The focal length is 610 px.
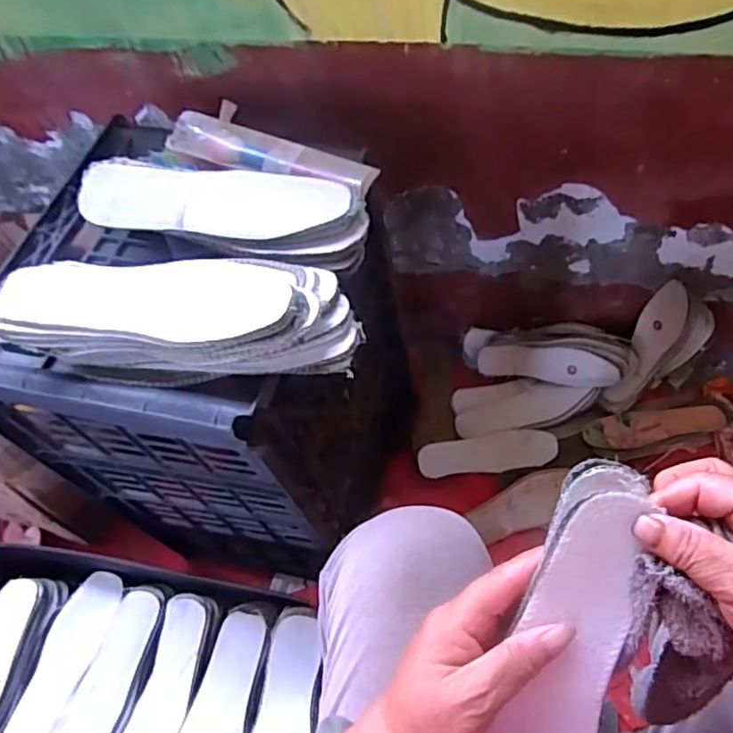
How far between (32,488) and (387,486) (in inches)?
17.47

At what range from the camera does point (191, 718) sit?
0.66 metres

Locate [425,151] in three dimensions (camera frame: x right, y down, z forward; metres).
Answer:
(0.083, -0.257, 0.801)

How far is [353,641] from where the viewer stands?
415 mm

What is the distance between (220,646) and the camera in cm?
69.2

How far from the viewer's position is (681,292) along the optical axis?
2.788 feet

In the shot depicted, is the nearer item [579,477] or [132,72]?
[579,477]

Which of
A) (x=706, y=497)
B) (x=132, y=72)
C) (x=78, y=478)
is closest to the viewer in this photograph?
(x=706, y=497)

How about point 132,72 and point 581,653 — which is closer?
point 581,653

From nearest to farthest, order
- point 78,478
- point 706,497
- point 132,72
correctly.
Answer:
1. point 706,497
2. point 78,478
3. point 132,72

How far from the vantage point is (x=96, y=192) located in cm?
59.4

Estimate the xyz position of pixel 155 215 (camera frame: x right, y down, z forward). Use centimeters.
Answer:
(-16.4, -11.8, 57.9)

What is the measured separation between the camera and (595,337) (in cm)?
93.1

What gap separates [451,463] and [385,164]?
1.371ft

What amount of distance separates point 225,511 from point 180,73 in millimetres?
490

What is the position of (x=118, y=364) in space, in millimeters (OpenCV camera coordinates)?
(-186, 5, 536)

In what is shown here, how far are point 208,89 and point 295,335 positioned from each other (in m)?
0.44

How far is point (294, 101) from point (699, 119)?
1.505 ft

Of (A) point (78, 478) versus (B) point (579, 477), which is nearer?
(B) point (579, 477)

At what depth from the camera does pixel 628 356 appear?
909 mm

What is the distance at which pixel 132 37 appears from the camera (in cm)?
77.8

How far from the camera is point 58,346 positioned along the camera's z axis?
53.2cm

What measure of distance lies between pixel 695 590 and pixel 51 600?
795 mm
